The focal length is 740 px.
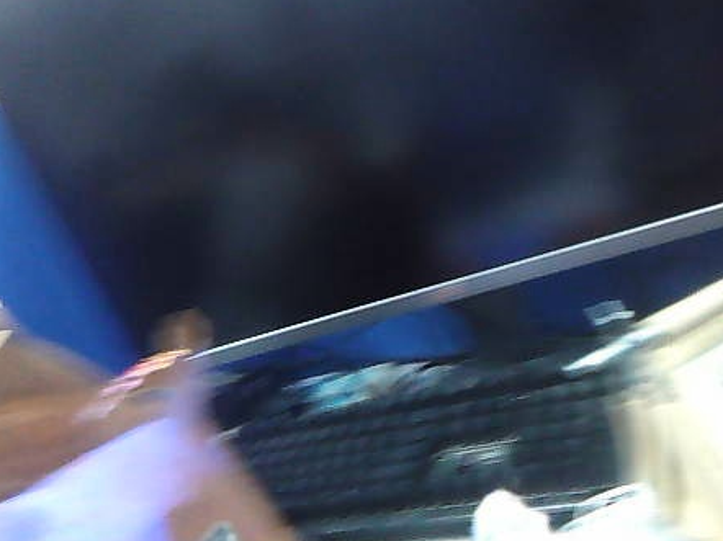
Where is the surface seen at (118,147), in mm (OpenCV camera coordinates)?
(-203, -104, 643)

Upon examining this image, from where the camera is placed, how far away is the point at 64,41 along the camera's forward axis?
2.036ft

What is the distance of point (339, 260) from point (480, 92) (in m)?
0.182

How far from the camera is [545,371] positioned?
0.575 m

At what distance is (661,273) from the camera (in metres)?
0.561

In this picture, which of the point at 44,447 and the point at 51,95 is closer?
the point at 44,447

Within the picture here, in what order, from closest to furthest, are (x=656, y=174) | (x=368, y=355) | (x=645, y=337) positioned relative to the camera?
(x=645, y=337)
(x=656, y=174)
(x=368, y=355)

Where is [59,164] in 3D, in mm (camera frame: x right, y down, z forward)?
(-261, -93, 670)

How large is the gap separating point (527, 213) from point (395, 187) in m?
0.104

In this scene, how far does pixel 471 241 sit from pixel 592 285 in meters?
0.108

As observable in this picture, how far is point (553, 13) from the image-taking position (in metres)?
0.487

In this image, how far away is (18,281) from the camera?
86.7 centimetres

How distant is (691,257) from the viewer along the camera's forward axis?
0.545m

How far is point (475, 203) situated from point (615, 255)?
0.361 feet

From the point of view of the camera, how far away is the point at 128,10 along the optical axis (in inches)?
23.22

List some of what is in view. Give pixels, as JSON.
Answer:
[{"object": "bag", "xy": [36, 507]}]

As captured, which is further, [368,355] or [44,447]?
[368,355]

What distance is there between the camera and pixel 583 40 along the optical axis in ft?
1.595
